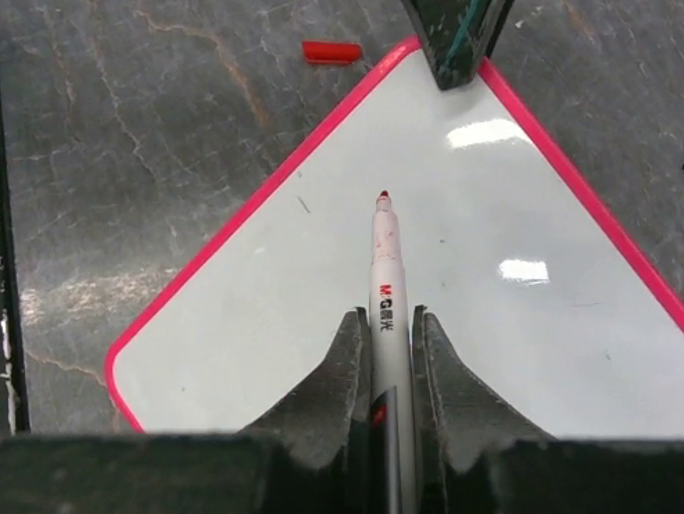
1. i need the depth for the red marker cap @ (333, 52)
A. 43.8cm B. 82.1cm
A
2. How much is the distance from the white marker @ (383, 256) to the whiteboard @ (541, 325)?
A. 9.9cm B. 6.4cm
A
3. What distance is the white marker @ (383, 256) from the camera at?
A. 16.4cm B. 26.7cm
A
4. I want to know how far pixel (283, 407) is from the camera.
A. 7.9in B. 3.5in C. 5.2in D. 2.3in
B
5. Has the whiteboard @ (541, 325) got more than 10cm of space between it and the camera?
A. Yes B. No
A
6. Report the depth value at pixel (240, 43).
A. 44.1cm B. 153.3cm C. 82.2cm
A
